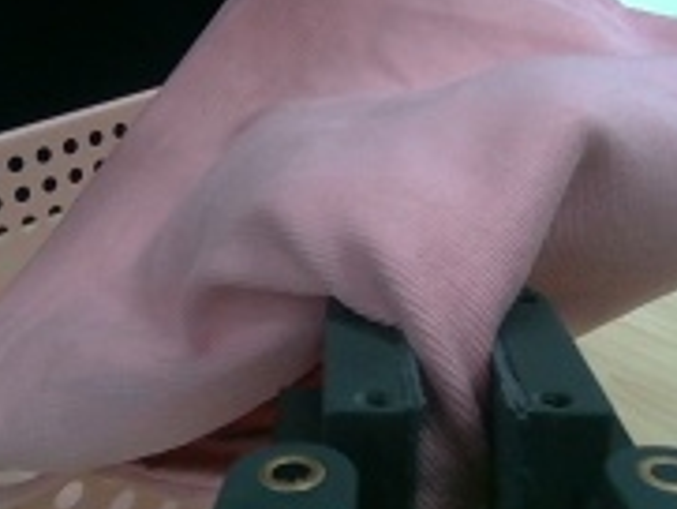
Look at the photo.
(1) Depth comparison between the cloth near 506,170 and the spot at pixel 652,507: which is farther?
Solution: cloth near 506,170
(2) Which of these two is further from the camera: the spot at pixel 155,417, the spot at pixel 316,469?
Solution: spot at pixel 155,417
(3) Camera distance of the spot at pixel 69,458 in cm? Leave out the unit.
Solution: 12.5
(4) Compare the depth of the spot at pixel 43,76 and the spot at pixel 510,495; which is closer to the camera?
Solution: spot at pixel 510,495
